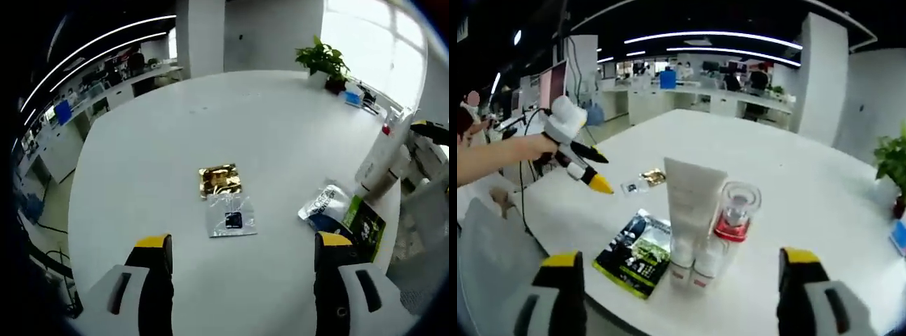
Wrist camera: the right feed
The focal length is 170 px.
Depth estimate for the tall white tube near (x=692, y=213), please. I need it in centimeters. 16.6 centimeters
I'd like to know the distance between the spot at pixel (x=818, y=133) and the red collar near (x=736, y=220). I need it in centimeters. 282.5 centimeters
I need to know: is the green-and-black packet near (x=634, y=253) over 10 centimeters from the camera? Yep
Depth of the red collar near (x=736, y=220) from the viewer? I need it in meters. 0.155 meters
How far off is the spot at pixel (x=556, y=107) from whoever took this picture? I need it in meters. 0.217 meters
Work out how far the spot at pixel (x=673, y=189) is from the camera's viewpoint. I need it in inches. 6.5 inches
